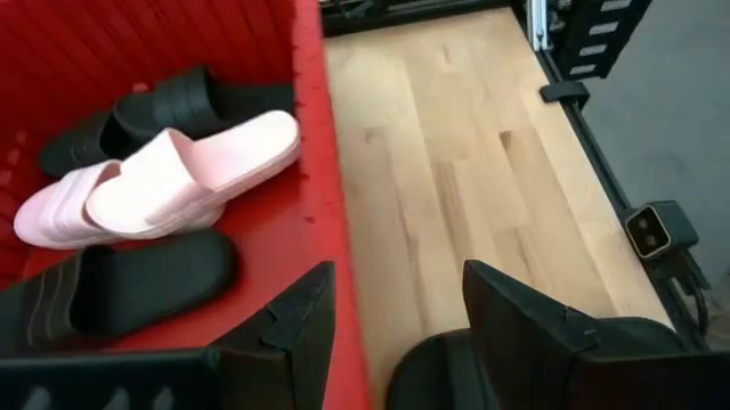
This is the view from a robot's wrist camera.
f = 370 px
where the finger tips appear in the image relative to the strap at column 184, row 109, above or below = below
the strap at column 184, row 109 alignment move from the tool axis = left by 0.227 m / up by 0.017 m
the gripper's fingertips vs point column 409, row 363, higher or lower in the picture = higher
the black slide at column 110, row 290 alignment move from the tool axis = left by 0.285 m / down by 0.160 m
